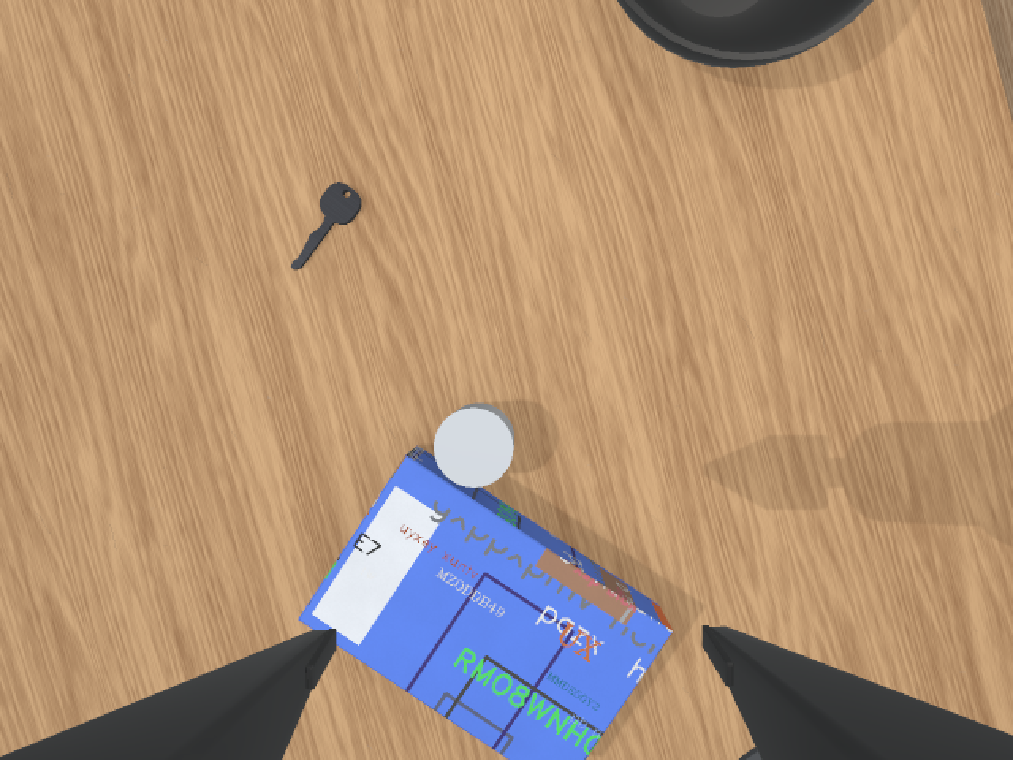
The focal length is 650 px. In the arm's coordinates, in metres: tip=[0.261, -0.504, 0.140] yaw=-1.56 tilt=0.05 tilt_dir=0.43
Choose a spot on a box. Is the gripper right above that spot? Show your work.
Box: pixel (488, 616)
Going straight down, the gripper lands at: (523, 478)
Error right in the picture: about -0.018 m
Error up in the picture: about -0.059 m
Picture right, in the arm's axes = (cos(yaw), sin(yaw)) = (cos(-1.56), sin(-1.56)) = (0.011, -1.000)
Picture up, in the arm's axes = (-sin(yaw), cos(yaw)) = (1.000, 0.011)
Move = error right * picture right + error up * picture up = -0.018 * (0.011, -1.000) + (-0.059) * (1.000, 0.011) = (-0.059, 0.017) m
Goal = tip + move = (0.261, -0.504) + (-0.059, 0.017) = (0.202, -0.487) m
Distance to move = sqrt((-0.059)^2 + 0.017^2) = 0.061 m
Lined up (within 0.02 m)? 0.061 >= 0.02, so no
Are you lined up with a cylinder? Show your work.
Cylinder: pixel (475, 445)
Going straight down, the gripper lands at: (523, 478)
Error right in the picture: about -0.023 m
Error up in the picture: about 0.022 m
Picture right, in the arm's axes = (cos(yaw), sin(yaw)) = (cos(-1.56), sin(-1.56)) = (0.011, -1.000)
Picture up, in the arm's axes = (-sin(yaw), cos(yaw)) = (1.000, 0.011)
Move = error right * picture right + error up * picture up = -0.023 * (0.011, -1.000) + 0.022 * (1.000, 0.011) = (0.022, 0.023) m
Goal = tip + move = (0.261, -0.504) + (0.022, 0.023) = (0.283, -0.481) m
Distance to move = sqrt(0.022^2 + 0.023^2) = 0.032 m
Lined up (within 0.02 m)? 0.032 >= 0.02, so no
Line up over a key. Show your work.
Key: pixel (333, 214)
Going straight down, the gripper lands at: (523, 478)
Error right in the picture: about -0.096 m
Error up in the picture: about 0.140 m
Picture right, in the arm's axes = (cos(yaw), sin(yaw)) = (cos(-1.56), sin(-1.56)) = (0.011, -1.000)
Picture up, in the arm's axes = (-sin(yaw), cos(yaw)) = (1.000, 0.011)
Move = error right * picture right + error up * picture up = -0.096 * (0.011, -1.000) + 0.140 * (1.000, 0.011) = (0.139, 0.098) m
Goal = tip + move = (0.261, -0.504) + (0.139, 0.098) = (0.400, -0.406) m
Distance to move = sqrt(0.139^2 + 0.098^2) = 0.170 m
Lined up before moving (within 0.02 m)? 0.170 >= 0.02, so no
